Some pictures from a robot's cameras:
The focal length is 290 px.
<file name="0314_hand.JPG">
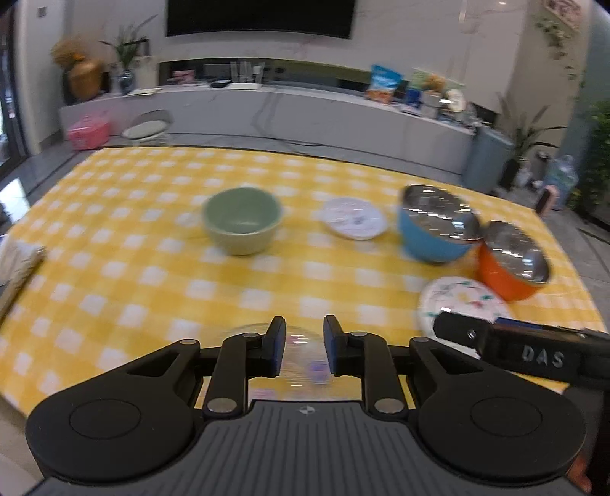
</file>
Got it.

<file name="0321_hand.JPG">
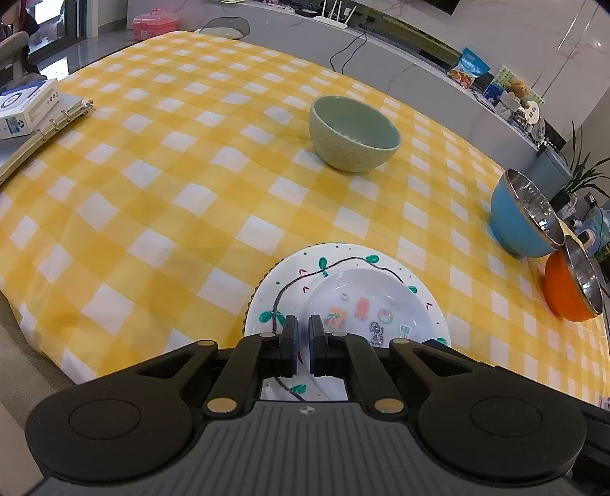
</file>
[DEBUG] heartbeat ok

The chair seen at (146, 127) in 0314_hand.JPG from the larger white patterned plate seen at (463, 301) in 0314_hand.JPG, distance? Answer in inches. About 60.4 inches apart.
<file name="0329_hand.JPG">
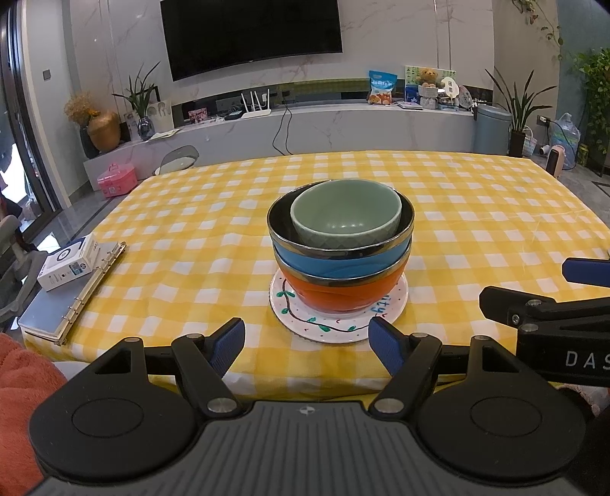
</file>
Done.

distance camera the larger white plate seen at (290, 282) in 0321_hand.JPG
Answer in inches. Looks like 6.9 inches.
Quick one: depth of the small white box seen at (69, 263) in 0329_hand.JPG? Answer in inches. 12.7 inches from the camera.
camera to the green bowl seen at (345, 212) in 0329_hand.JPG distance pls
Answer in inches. Roughly 10.6 inches from the viewpoint.
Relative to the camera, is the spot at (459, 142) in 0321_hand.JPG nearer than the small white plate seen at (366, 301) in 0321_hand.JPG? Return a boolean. False
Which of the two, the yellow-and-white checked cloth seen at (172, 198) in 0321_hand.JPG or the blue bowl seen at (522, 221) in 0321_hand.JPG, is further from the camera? The blue bowl, it's more distant.
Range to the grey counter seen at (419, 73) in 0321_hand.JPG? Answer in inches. 47.8 inches.
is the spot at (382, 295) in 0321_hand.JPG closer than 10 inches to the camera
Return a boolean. True
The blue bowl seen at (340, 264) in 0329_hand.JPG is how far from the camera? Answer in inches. That's 7.9 inches.
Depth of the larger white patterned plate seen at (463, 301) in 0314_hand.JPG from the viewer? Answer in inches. Roughly 12.3 inches from the viewpoint.
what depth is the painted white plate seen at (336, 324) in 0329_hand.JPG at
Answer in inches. The camera is 10.3 inches from the painted white plate seen at (336, 324) in 0329_hand.JPG.
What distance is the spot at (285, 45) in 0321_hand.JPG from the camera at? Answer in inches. 52.2 inches.
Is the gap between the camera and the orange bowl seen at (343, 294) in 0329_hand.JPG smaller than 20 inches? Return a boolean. True
